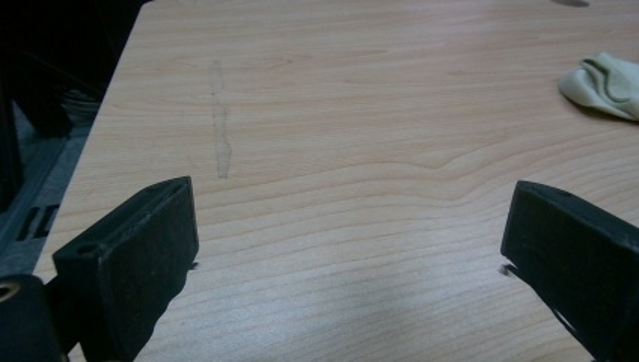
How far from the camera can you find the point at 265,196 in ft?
0.57

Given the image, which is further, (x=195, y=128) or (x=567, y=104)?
(x=567, y=104)

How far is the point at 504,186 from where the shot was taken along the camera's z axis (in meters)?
0.18

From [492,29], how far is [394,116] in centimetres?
23.6

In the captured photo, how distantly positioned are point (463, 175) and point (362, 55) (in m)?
0.17

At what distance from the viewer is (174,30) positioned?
0.34m

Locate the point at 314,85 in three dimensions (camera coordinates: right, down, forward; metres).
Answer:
(-0.004, -0.076, 0.260)

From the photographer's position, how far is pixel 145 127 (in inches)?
8.46

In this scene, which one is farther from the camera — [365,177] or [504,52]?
[504,52]

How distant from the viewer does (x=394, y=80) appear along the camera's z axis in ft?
0.88

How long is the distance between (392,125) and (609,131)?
0.15 metres

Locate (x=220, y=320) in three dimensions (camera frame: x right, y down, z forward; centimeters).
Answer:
(-3.8, 5.4, 12.6)

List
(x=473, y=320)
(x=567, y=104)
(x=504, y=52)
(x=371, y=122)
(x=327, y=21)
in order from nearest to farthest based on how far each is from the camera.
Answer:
1. (x=473, y=320)
2. (x=371, y=122)
3. (x=567, y=104)
4. (x=504, y=52)
5. (x=327, y=21)

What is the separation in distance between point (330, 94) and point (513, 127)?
0.13m

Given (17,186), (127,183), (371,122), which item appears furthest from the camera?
(17,186)

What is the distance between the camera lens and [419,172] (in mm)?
188

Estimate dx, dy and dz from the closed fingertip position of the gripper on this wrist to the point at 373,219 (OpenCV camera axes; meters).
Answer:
(0.017, 0.011, 0.049)

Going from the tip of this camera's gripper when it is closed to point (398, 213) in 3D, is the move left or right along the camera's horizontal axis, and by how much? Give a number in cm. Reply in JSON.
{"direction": "right", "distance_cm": 3.0}

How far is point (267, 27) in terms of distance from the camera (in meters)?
0.35

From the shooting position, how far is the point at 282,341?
0.395 feet

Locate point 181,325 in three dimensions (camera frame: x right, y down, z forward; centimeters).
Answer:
(-5.3, 5.5, 12.4)

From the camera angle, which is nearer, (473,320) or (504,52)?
(473,320)

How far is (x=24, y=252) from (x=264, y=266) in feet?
2.87

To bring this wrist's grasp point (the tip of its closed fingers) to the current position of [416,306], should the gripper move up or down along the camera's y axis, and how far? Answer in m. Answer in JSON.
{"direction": "down", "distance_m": 0.043}

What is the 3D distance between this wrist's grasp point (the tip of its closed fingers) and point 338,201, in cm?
5.8

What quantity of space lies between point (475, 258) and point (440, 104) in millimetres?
133

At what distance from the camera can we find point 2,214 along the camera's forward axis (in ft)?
2.63
